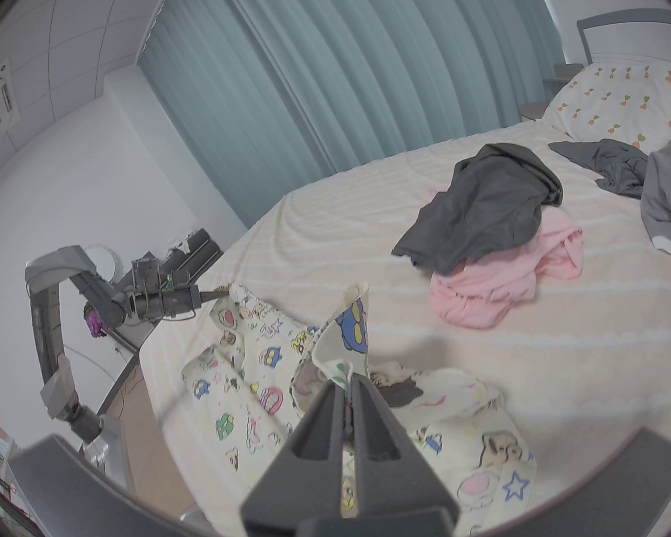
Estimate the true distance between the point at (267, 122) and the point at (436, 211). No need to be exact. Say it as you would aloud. One hundred seventy-eight centimetres
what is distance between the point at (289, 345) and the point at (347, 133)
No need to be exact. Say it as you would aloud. One hundred forty-six centimetres
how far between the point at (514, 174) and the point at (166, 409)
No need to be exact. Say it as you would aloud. Eighty-five centimetres
